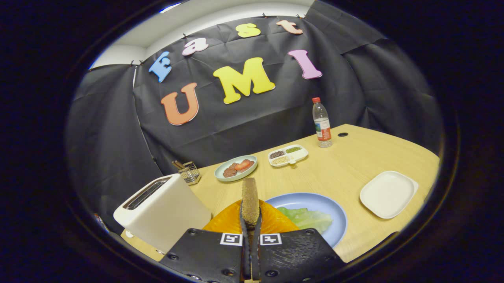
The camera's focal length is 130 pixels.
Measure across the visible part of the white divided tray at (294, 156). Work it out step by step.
Physical size ~ 17.4 cm
Edges: (268, 161), (306, 150)
Apparent size = sqrt((306 - 268)**2 + (161 - 150)**2) = 40 px
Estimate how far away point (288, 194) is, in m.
0.262
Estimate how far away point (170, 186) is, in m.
0.186
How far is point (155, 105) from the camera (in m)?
0.718
